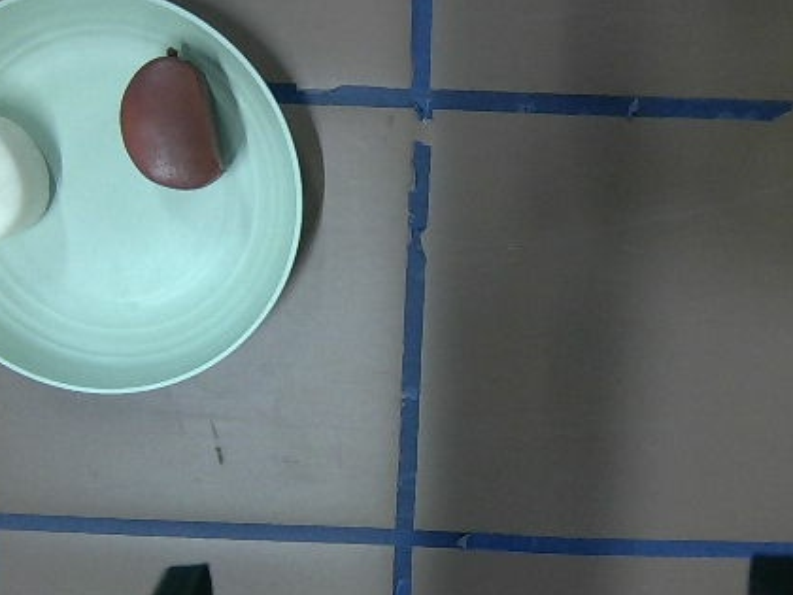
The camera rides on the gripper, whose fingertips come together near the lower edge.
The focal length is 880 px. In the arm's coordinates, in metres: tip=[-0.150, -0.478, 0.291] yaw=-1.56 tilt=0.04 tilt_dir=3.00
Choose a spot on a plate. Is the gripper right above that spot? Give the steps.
Plate: pixel (140, 278)
Going straight down, the gripper lands at: (438, 295)
Gap right in the image ≈ -0.155 m
Gap up in the image ≈ 0.013 m
Image right, in the arm's axes = (cos(yaw), sin(yaw)) = (cos(-1.56), sin(-1.56)) = (0.011, -1.000)
Image up, in the arm's axes = (-sin(yaw), cos(yaw)) = (1.000, 0.011)
Move = gap right * image right + gap up * image up = -0.155 * (0.011, -1.000) + 0.013 * (1.000, 0.011) = (0.011, 0.155) m
Goal = tip + move = (-0.150, -0.478) + (0.011, 0.155) = (-0.139, -0.323) m
Length of the move = sqrt(0.011^2 + 0.155^2) = 0.155 m
Lined up (within 0.02 m)? 0.155 >= 0.02, so no
